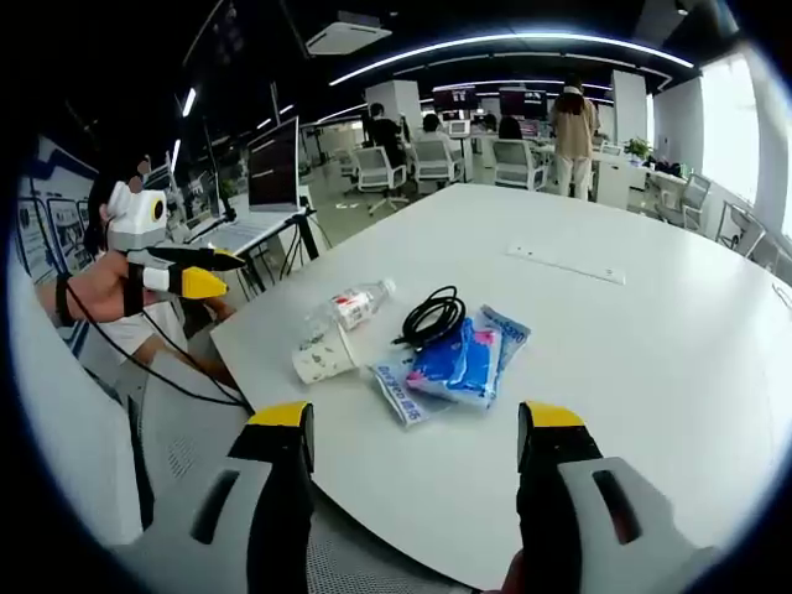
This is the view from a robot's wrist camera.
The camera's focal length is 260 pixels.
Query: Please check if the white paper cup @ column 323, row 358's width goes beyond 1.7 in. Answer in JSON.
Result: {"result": true}
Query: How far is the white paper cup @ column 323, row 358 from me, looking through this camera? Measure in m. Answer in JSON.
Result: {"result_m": 0.319}
